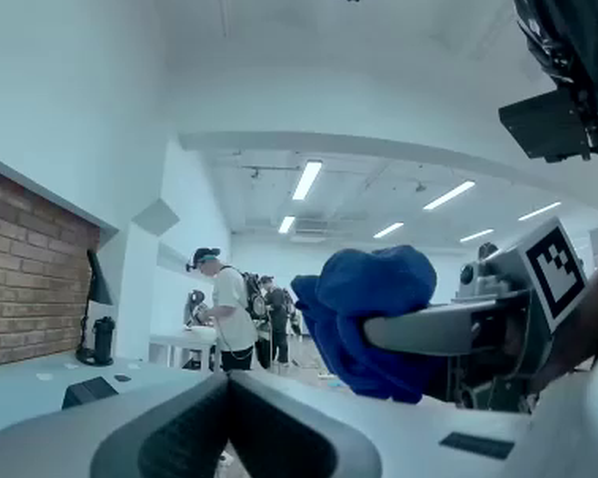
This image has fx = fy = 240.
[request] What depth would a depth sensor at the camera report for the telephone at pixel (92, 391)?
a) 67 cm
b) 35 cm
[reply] b)
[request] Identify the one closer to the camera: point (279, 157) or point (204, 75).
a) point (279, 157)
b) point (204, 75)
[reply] b)
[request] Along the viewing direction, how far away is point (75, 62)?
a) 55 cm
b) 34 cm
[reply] a)
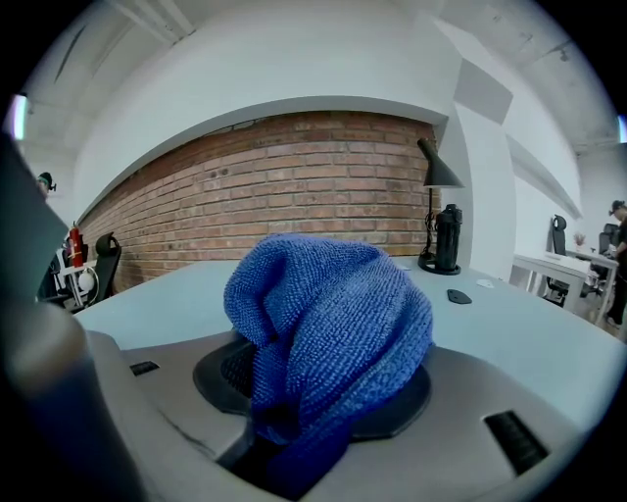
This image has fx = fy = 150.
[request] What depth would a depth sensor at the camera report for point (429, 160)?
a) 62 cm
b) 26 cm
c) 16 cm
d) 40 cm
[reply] d)
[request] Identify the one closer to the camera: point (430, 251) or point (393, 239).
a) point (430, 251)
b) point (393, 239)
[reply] a)
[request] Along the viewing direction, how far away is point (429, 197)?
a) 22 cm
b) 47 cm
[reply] b)
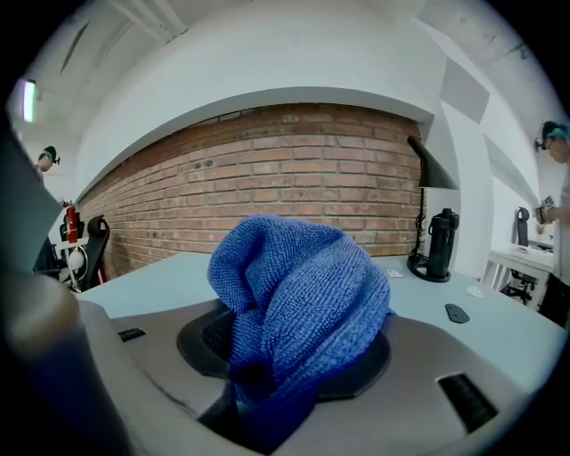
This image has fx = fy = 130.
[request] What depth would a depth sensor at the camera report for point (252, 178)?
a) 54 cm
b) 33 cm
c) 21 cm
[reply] a)
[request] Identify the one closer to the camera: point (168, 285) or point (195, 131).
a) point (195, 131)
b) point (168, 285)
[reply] b)
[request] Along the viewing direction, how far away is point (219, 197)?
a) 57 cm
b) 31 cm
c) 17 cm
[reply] a)
